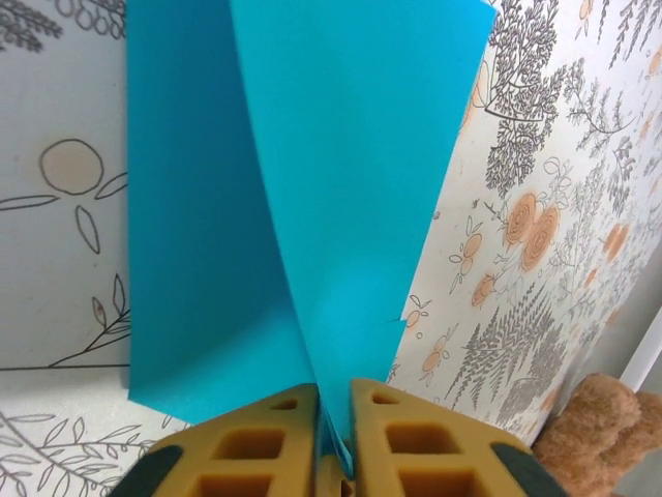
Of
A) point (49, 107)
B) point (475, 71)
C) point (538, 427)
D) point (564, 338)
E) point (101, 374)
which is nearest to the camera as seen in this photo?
point (49, 107)

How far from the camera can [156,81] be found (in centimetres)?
6.9

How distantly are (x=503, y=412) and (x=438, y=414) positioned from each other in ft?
1.062

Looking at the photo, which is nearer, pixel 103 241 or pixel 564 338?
pixel 103 241

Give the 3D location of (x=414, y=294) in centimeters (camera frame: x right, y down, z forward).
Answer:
(3.4, 1.8, 16.0)

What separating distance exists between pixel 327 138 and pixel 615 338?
0.716 meters

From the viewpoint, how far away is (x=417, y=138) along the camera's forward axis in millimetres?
120

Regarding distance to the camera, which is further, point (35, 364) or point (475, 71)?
point (475, 71)

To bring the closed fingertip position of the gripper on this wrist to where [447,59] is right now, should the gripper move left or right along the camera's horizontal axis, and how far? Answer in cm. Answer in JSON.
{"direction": "right", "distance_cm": 3.2}

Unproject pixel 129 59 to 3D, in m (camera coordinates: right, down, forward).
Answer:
(-0.032, -0.031, 0.066)

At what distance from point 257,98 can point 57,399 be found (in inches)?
2.84

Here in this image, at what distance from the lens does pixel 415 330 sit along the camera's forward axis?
173 millimetres

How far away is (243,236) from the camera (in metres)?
0.090

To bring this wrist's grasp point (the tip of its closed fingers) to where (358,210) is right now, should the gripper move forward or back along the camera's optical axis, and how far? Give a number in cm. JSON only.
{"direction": "forward", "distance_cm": 2.1}

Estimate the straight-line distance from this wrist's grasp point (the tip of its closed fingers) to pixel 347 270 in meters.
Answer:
0.040

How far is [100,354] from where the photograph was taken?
3.27 inches

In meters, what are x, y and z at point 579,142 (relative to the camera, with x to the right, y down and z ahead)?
(0.134, -0.056, 0.213)

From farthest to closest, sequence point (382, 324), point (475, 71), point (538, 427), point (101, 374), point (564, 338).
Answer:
point (538, 427) > point (564, 338) > point (382, 324) > point (475, 71) > point (101, 374)

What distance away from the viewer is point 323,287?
115mm

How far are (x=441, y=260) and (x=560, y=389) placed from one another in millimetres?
452

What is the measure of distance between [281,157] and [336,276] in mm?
42

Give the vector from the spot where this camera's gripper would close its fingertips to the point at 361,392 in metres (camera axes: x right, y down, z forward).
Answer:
(0.005, -0.006, -0.011)

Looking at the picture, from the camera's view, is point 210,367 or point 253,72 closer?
point 253,72

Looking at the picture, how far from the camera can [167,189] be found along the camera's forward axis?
0.252 feet

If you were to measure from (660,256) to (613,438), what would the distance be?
0.311 meters

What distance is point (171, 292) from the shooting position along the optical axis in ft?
0.282

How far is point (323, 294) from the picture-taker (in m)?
0.117
